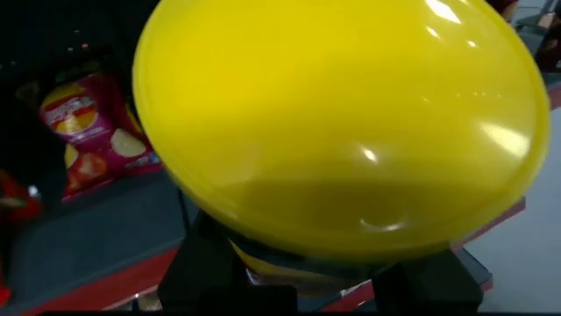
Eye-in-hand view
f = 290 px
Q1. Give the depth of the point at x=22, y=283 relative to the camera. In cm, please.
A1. Approximately 36.4 cm

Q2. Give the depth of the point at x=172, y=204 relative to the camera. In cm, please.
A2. Approximately 43.7 cm

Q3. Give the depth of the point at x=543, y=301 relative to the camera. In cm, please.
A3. Approximately 108.9 cm

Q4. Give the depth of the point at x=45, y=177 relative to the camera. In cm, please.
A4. Approximately 51.9 cm

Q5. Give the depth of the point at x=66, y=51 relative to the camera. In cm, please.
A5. Approximately 47.1 cm

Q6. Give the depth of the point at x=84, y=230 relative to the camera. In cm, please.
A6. Approximately 42.2 cm

